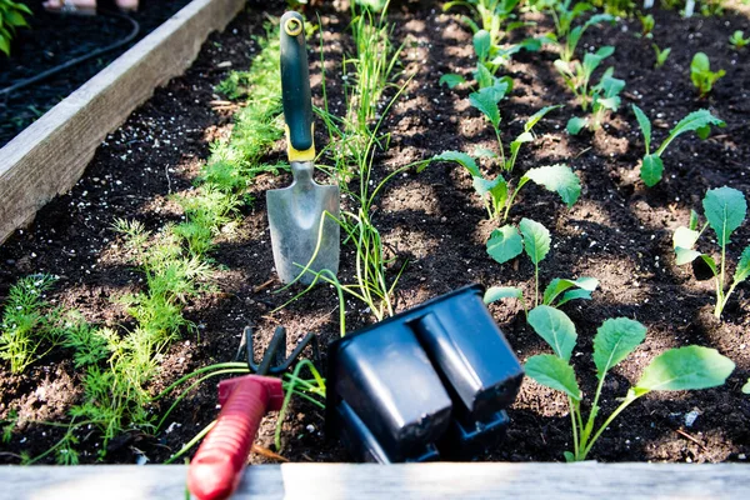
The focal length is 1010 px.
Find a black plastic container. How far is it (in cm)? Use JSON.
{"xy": [424, 383], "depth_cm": 75.8}
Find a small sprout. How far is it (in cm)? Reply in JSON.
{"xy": [608, 358], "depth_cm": 84.3}
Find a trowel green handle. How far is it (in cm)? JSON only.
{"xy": [296, 89], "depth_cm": 94.4}
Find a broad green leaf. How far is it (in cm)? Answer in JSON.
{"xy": [685, 370], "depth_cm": 79.3}
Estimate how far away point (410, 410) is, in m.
0.742
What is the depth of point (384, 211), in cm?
113.1
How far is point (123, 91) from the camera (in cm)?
125.3
